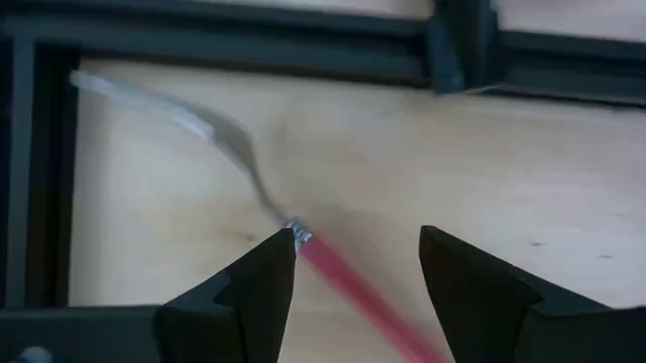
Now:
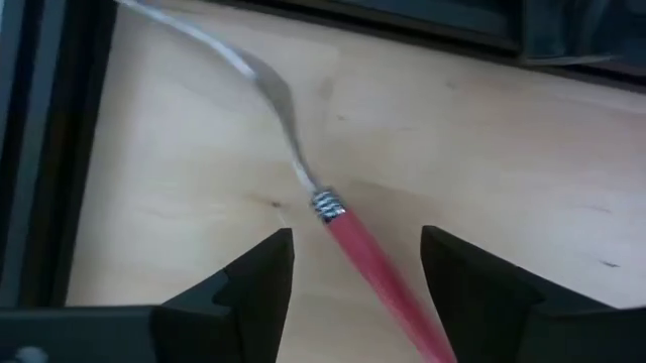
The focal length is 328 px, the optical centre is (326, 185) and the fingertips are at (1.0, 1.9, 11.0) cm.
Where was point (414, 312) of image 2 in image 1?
[388, 318]
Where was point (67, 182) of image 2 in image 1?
[53, 242]
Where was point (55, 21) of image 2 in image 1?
[25, 108]
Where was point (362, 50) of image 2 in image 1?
[306, 92]
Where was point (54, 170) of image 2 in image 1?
[41, 235]
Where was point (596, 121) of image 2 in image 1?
[512, 130]
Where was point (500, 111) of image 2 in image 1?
[432, 132]
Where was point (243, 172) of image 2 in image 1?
[214, 213]
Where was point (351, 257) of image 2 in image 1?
[325, 274]
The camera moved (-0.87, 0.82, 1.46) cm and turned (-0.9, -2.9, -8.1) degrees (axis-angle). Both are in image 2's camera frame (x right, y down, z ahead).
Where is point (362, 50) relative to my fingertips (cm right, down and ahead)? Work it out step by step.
In image 1: (306, 92)
Lens distortion: small
With the camera's turn undone = (306, 92) rotated by (0.9, 2.9, 8.1) degrees = (336, 86)
Parallax in y = 86 - 50 = 36 px
Pixels from centre = 86 - 185 = -99 px
Depth = (focal length × move down - pixels from centre × move ahead) / parallax = (328 × 0.82 - (-99) × 1.46) / 36 = (268.96 - (-144.54)) / 36 = 413.5 / 36 = 11.5 cm
Right of the camera = (x - centre x) × depth / focal length = (362 - 326) × 11.5 / 328 = 1.3 cm
Down from the camera = (y - centre y) × depth / focal length = (50 - 185) × 11.5 / 328 = -4.7 cm
Offset = (right, down, depth) - fingertips = (1.3, -4.7, 11.5) - (1.0, 1.9, 11.0) = (0.3, -6.6, 0.5) cm
Between the fingers? no
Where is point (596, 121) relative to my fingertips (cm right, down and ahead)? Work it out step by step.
In image 1: (512, 130)
Lens distortion: small
With the camera's turn undone = (512, 130) rotated by (0.9, 2.9, 8.1) degrees = (542, 152)
Parallax in x = 542 - 596 = -54 px
Pixels from centre = 542 - 326 = 216 px
Depth = (focal length × move right - pixels from centre × move ahead) / parallax = (328 × (-0.87) - 216 × 1.46) / (-54) = (-285.36 - 315.36) / (-54) = -600.72 / (-54) = 11.1 cm
Right of the camera ≈ 9.3 cm
Down from the camera ≈ -2.2 cm
Offset = (right, down, depth) - fingertips = (9.3, -2.2, 11.1) - (1.0, 1.9, 11.0) = (8.3, -4.1, 0.1) cm
Between the fingers? no
